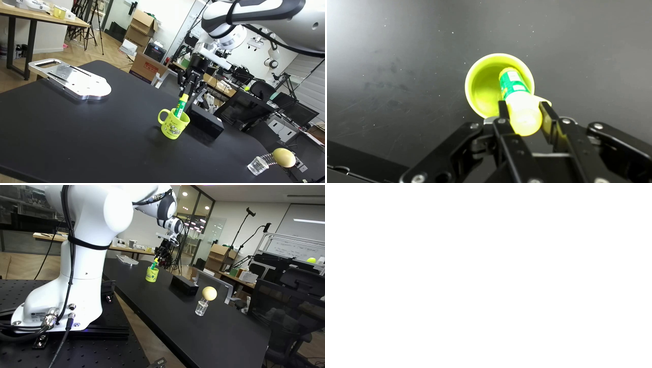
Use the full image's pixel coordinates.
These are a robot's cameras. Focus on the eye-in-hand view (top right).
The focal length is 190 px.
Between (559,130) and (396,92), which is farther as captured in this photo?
(396,92)

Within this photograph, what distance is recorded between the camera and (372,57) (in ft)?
1.074

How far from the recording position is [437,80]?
326 mm

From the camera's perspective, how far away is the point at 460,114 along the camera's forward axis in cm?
32.2

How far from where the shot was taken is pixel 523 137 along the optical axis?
0.322m

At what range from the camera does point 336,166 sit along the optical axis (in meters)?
0.242

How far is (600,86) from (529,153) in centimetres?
30.2

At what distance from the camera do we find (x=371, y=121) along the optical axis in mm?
317

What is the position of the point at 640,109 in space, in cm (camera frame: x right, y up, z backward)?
(26.2, -3.0, -32.6)

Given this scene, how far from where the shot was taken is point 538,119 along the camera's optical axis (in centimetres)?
15.7

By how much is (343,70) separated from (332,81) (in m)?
0.027

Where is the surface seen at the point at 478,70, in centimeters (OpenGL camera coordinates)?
(-1.5, 2.7, -24.5)

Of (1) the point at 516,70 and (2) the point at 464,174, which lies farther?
(1) the point at 516,70

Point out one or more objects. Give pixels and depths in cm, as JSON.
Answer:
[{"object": "cup", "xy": [484, 88], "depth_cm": 31.8}]

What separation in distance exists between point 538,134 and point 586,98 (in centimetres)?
10.5

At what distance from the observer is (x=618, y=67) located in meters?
0.335

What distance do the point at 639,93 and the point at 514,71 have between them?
25.2 centimetres

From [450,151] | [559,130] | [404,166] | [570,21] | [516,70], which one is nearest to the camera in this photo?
[450,151]
